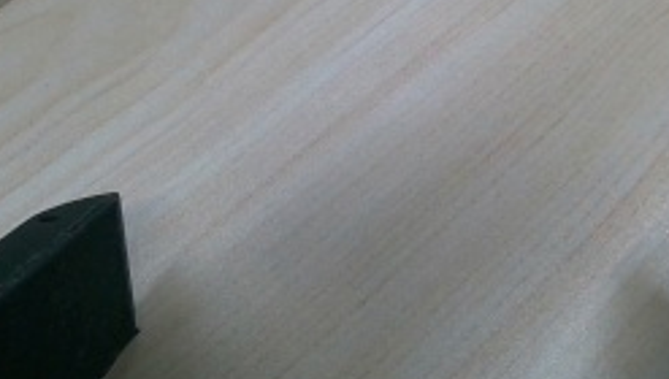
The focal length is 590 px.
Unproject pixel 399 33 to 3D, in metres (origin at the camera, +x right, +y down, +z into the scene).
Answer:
(0.014, -0.034, 0.127)

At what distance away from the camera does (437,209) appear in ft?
0.356

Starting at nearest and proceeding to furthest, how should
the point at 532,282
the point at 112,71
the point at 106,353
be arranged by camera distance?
the point at 106,353 → the point at 532,282 → the point at 112,71

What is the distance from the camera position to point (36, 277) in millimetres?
67

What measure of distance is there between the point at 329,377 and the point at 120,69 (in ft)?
0.252

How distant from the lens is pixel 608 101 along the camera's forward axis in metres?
0.117

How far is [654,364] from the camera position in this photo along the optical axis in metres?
0.095

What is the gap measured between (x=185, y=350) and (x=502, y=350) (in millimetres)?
53

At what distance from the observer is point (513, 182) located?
4.34 inches

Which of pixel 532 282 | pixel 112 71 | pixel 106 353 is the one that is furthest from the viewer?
pixel 112 71

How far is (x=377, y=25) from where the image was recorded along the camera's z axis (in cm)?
12.8

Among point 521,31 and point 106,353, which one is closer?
point 106,353

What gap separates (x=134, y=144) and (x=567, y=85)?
8.9 cm

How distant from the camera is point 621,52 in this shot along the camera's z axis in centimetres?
12.2

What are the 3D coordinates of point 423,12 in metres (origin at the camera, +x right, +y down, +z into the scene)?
(0.020, -0.039, 0.129)

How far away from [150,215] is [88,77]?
3.6 centimetres

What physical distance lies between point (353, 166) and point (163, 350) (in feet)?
0.153

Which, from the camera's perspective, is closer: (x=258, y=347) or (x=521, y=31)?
(x=258, y=347)

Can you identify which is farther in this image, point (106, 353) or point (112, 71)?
point (112, 71)

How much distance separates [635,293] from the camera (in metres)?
0.100

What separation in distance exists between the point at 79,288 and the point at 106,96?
5.9 centimetres

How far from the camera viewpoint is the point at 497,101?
11.8 cm

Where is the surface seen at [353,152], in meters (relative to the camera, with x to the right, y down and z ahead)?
(0.004, -0.007, 0.115)
